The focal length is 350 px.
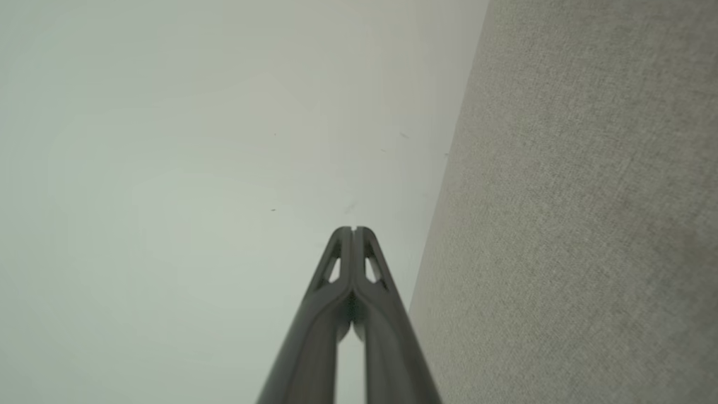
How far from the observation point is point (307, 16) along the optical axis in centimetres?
41.9

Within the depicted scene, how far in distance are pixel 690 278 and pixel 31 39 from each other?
1.979 ft

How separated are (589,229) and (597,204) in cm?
1.3

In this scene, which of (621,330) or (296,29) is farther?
(296,29)

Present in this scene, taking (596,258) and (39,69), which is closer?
(596,258)

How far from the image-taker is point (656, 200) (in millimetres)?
133

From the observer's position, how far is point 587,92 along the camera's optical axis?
171 mm

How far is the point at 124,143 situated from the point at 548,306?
0.486 metres

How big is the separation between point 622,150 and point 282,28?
392 mm

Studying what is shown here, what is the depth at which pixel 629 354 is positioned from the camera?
5.52 inches

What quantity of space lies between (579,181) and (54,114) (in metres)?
0.544

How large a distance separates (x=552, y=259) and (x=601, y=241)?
0.103 feet

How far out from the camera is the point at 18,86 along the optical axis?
394 mm

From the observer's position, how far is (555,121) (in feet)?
0.624

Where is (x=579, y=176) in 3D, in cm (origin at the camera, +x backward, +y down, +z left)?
(-17.1, -1.2, -10.9)

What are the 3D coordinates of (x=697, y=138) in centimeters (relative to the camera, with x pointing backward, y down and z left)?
(-12.0, -2.2, -12.1)

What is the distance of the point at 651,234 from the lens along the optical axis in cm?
13.4

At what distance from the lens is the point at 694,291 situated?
0.387 ft

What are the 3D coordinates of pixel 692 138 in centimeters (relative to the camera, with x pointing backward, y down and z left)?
(-12.2, -2.3, -12.1)

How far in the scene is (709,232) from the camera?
11.5cm
